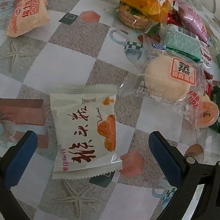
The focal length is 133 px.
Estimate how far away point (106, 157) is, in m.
0.101
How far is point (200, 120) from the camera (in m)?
0.125
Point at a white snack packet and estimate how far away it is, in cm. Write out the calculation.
Pixel: (86, 131)
Edges: (55, 133), (116, 130)
Span in pixels = sqrt((116 - 55)^2 + (133 - 130)^2) = 61 px
Real span: about 5.1 cm
Distance = focal length * real span / span in pixels = 133 * 5.1 / 61 = 11.1 cm
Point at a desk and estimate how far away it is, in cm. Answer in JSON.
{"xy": [69, 58], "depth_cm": 14.6}
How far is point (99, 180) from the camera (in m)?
0.110
